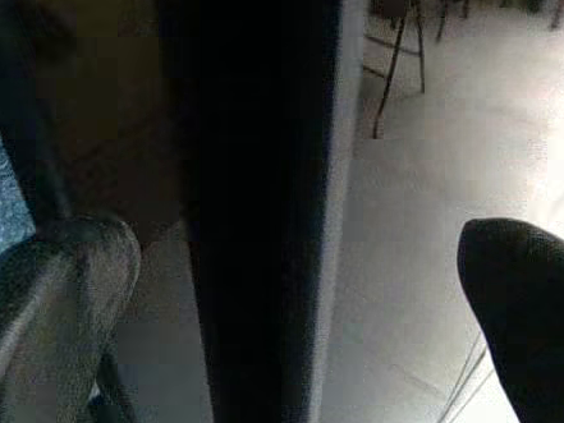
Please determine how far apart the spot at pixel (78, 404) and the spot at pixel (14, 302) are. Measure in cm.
approximately 2.2 cm
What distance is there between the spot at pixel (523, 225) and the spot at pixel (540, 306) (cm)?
approximately 1.6 cm
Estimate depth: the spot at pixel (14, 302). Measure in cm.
approximately 6.3 cm
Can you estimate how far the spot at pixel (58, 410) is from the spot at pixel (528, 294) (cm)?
approximately 7.1 cm
